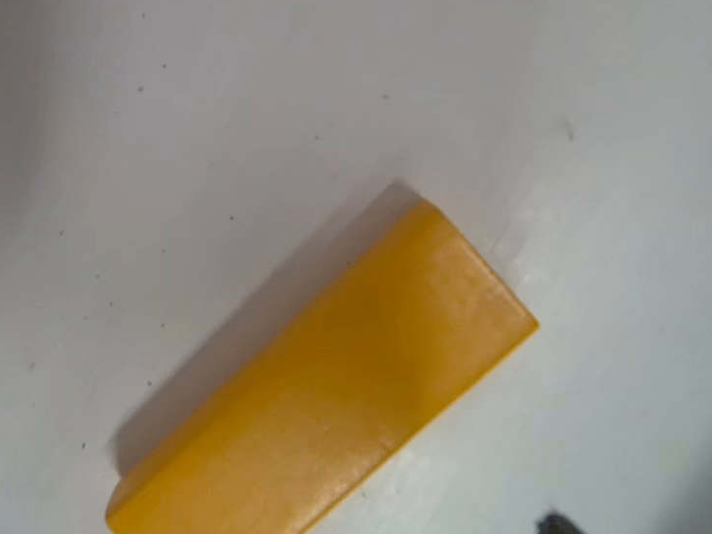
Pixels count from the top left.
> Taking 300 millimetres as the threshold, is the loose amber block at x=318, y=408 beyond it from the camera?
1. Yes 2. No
2
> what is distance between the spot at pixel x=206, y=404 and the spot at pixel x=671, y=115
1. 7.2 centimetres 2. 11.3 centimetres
2
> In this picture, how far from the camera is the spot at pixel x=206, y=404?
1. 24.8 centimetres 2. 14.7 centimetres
2
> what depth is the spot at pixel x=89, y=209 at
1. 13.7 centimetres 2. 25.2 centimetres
1
